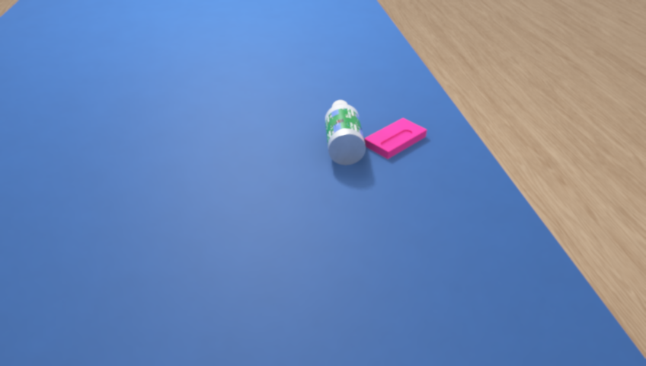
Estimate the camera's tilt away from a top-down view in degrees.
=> around 52°
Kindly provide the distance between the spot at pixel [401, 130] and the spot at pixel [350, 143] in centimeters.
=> around 13.0 cm
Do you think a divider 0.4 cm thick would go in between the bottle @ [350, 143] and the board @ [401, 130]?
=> yes
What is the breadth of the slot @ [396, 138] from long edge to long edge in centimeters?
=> around 1.9 cm
